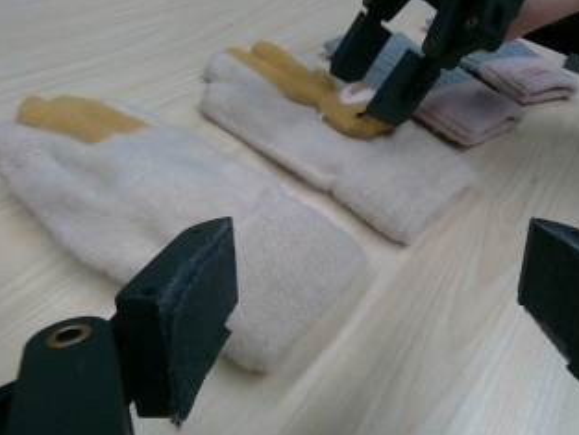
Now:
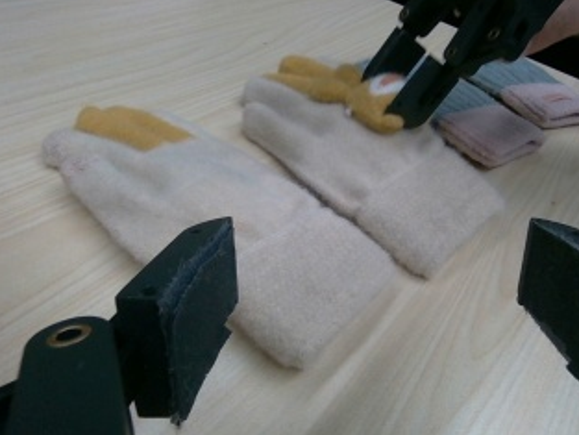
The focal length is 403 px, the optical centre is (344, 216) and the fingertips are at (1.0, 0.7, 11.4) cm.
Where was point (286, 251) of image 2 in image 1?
[248, 245]
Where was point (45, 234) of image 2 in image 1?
out of view
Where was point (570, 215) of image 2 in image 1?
[552, 192]
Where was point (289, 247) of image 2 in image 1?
[251, 240]
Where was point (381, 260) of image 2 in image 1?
[352, 250]
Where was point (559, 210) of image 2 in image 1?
[540, 187]
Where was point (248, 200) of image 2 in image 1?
[205, 192]
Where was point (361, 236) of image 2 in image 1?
[331, 222]
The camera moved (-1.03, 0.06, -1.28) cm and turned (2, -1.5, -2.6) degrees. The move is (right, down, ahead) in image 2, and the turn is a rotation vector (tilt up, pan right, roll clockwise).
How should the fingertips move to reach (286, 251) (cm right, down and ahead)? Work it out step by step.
Match in image 1: (248, 245)
Lens distortion: small
Corrected for the turn = (248, 245) rotated by (-2, 1.5, 2.6) degrees = (257, 255)
Parallax in x = 257 - 286 = -29 px
Pixels from centre = 257 - 344 = -87 px
Depth = (focal length · move right - pixels from centre · move ahead) / parallax = (403 · (-1.03) - (-87) · (-1.28)) / (-29) = (-415.09 - 111.36) / (-29) = -526.45 / (-29) = 18.2 cm
Right of the camera = (x - centre x) · depth / focal length = (286 - 344) · 18.2 / 403 = -2.6 cm
Down from the camera = (y - centre y) · depth / focal length = (251 - 216) · 18.2 / 403 = 1.6 cm
From the fingertips = (right, down, depth) - fingertips = (-2.6, 1.6, 18.2) - (1.0, 0.7, 11.4) = (-3.6, 0.9, 6.8) cm
Would the fingertips close on that exact spot? no
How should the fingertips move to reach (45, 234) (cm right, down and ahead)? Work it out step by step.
Match in image 1: out of view, so can't triangulate
Estimated depth ≈ 18.6 cm
Right of the camera ≈ -14.0 cm
Down from the camera ≈ 0.8 cm
From the fingertips = (right, down, depth) - fingertips = (-14.0, 0.8, 18.6) - (1.0, 0.7, 11.4) = (-15.0, 0.1, 7.2) cm
Would the fingertips close on that exact spot? no
